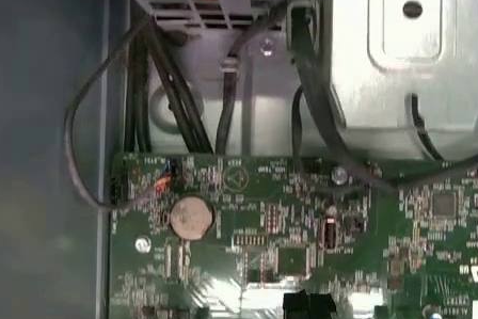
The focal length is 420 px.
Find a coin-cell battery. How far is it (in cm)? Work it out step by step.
Pixel: (190, 218)
Opposite edges: (175, 233), (205, 203)
Span in the image = √((205 - 175)² + (233 - 203)²) = 42 px
True span ≈ 2.0 cm
Depth = focal length × true span / span in the image = 420 × 2.0 / 42 = 20.0 cm
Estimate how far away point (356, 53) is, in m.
0.127
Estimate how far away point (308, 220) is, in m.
0.209
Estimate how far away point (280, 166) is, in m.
0.209
